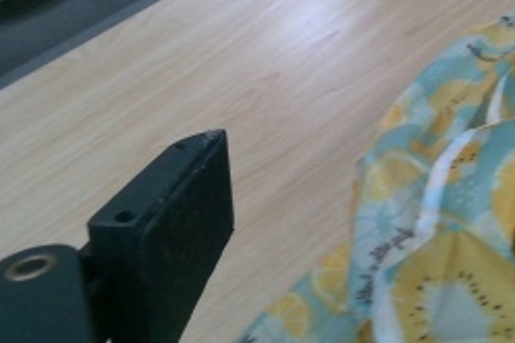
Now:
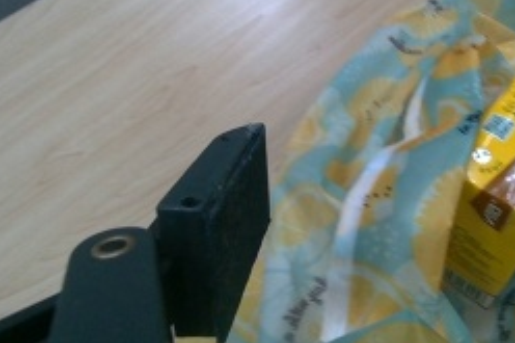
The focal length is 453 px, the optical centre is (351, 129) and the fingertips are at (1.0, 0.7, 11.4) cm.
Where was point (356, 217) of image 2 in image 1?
[443, 176]
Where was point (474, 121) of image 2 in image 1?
out of view
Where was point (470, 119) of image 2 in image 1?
out of view
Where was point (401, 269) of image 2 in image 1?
[481, 217]
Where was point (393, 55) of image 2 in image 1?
[471, 60]
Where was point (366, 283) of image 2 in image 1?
[448, 227]
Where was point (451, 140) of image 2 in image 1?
out of view
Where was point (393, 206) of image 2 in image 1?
[476, 168]
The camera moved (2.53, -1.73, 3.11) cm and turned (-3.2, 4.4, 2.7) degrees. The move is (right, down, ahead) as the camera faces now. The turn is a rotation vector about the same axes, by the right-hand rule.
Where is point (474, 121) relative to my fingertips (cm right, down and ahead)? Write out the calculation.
In image 1: out of view, so can't triangulate
Depth by eye ~ 17.0 cm
Right of the camera = (x - centre x) * depth / focal length = (474 - 351) * 17.0 / 453 = 4.6 cm
Down from the camera = (y - centre y) * depth / focal length = (121 - 129) * 17.0 / 453 = -0.3 cm
From the fingertips = (right, down, depth) - fingertips = (4.6, -0.3, 17.0) - (1.0, 0.7, 11.4) = (3.6, -1.0, 5.6) cm
Between the fingers? no
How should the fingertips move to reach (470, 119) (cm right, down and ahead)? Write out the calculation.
In image 1: out of view, so can't triangulate
Depth by eye ~ 17.2 cm
Right of the camera = (x - centre x) * depth / focal length = (470 - 351) * 17.2 / 453 = 4.5 cm
Down from the camera = (y - centre y) * depth / focal length = (119 - 129) * 17.2 / 453 = -0.4 cm
From the fingertips = (right, down, depth) - fingertips = (4.5, -0.4, 17.2) - (1.0, 0.7, 11.4) = (3.5, -1.1, 5.8) cm
Between the fingers? no
